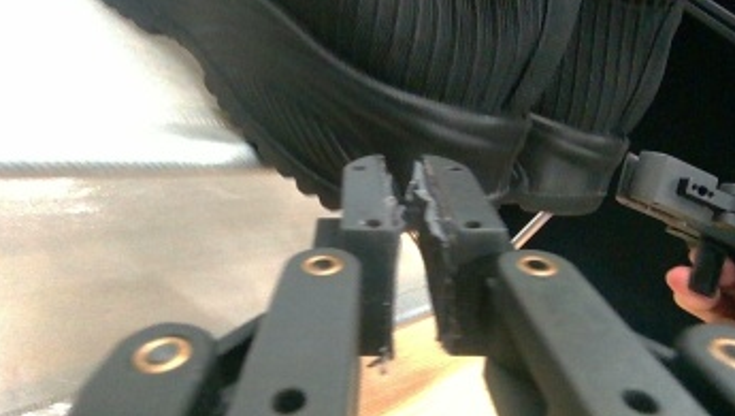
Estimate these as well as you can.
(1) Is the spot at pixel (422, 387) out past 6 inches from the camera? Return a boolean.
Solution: True
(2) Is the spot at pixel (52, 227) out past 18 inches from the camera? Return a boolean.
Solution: False
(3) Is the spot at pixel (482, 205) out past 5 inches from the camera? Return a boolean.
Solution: False
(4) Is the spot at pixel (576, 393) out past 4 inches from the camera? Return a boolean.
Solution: False
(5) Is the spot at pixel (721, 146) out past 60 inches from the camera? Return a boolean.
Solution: False
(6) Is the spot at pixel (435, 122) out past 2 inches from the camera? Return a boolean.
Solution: True
